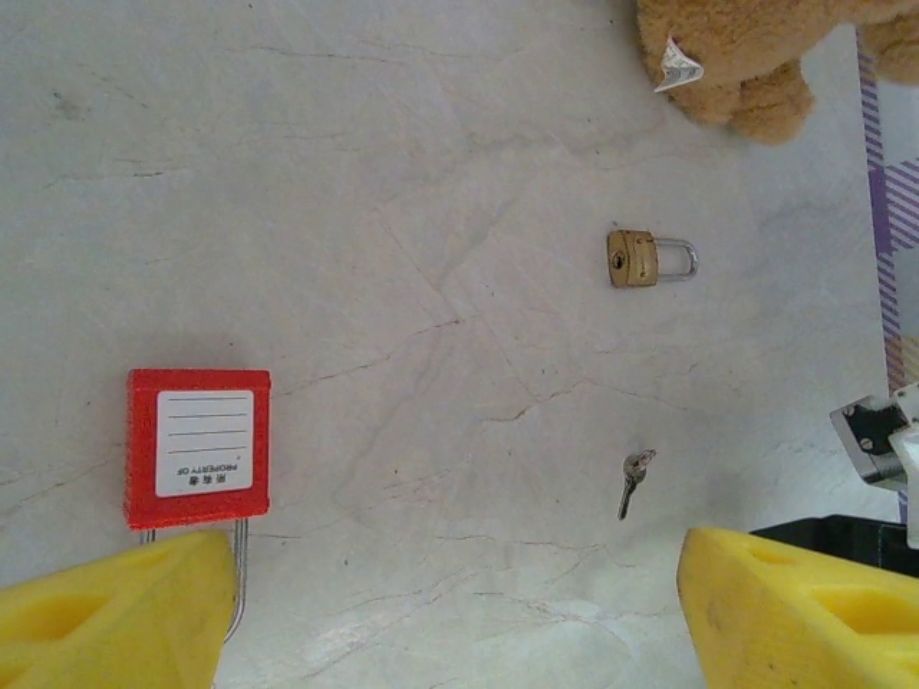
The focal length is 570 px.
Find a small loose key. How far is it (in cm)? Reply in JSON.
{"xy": [633, 481], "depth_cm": 30.1}
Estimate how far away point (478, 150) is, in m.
0.255
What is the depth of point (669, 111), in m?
0.341
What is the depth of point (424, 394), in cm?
23.2
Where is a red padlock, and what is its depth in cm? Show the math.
Pixel: (198, 448)
Opposite edges: (124, 501), (269, 505)
Apparent size = sqrt((269 - 124)^2 + (505 - 501)^2) = 145 px
Real size ≈ 4.0 cm
Distance = focal length * real size / apparent size = 570 * 4.0 / 145 = 15.7 cm
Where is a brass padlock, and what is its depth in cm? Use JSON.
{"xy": [642, 261], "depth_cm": 29.6}
